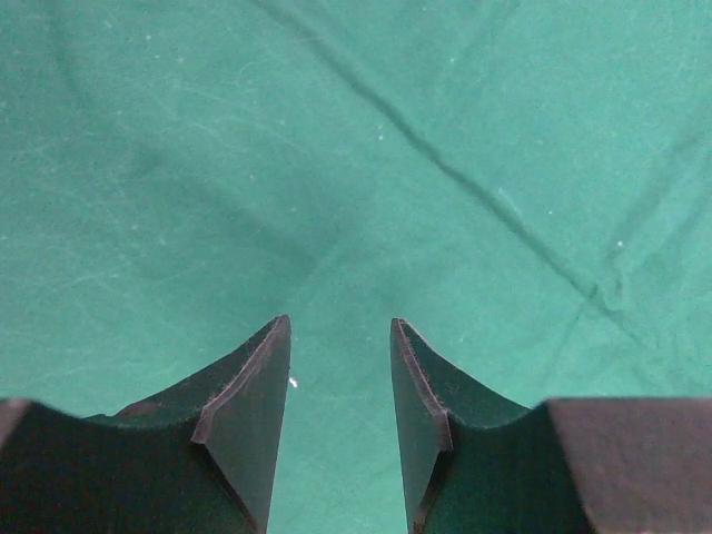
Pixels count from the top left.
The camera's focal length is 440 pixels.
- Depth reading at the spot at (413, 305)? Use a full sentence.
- Looking through the camera, the spot at (413, 305) is about 22.4 centimeters away.
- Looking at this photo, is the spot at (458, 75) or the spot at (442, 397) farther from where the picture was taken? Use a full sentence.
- Between the spot at (458, 75) and the spot at (442, 397), the more distant from the lens is the spot at (458, 75).
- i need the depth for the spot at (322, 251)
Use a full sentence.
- The distance from the camera to the spot at (322, 251) is 21.0 centimeters.
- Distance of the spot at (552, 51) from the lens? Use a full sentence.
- Seen from the camera, the spot at (552, 51) lies at a depth of 20.6 centimeters.
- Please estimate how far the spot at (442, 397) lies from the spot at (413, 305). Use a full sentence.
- The real-world distance between the spot at (442, 397) and the spot at (413, 305) is approximately 14.4 centimeters.
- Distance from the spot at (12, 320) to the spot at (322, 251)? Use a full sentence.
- The actual distance between the spot at (322, 251) and the spot at (12, 320) is close to 14.3 centimeters.
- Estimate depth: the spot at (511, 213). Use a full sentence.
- The scene depth at the spot at (511, 213) is 22.1 centimeters.
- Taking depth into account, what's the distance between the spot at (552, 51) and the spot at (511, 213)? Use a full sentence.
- Measured point to point, the spot at (552, 51) and the spot at (511, 213) are 7.8 centimeters apart.
